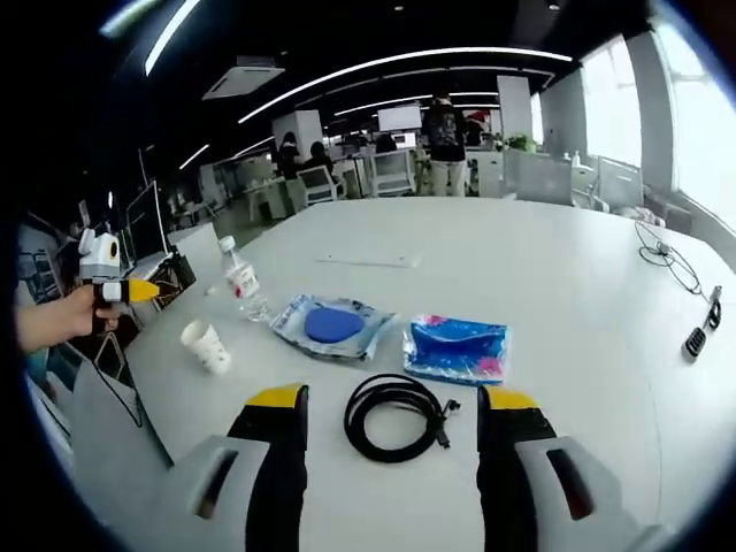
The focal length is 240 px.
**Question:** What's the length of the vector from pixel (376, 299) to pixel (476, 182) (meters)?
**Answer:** 2.83 m

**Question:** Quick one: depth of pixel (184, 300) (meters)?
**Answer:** 0.57 m

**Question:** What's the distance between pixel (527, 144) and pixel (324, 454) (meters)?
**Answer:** 3.69 m

